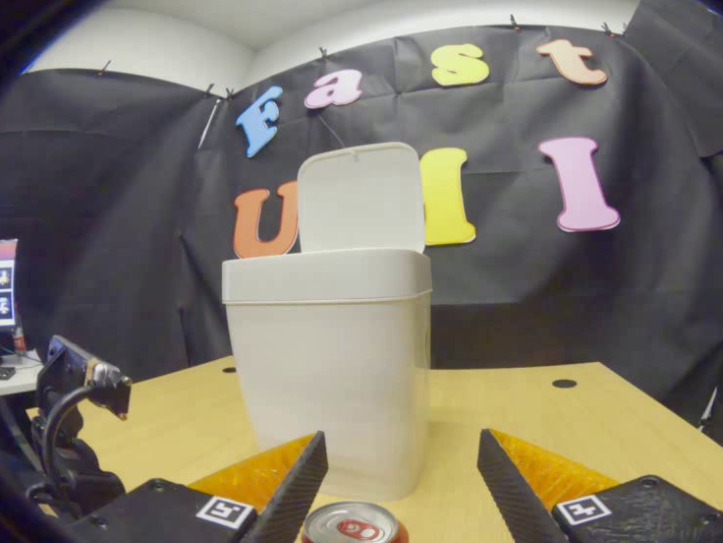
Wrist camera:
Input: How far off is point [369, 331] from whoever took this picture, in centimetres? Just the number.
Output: 24.8
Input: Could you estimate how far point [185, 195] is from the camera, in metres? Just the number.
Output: 1.151
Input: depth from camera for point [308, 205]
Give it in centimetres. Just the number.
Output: 46.7
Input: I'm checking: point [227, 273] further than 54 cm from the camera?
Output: nope
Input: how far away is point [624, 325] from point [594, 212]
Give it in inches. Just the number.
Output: 12.6
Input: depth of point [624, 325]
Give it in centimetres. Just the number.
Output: 53.8
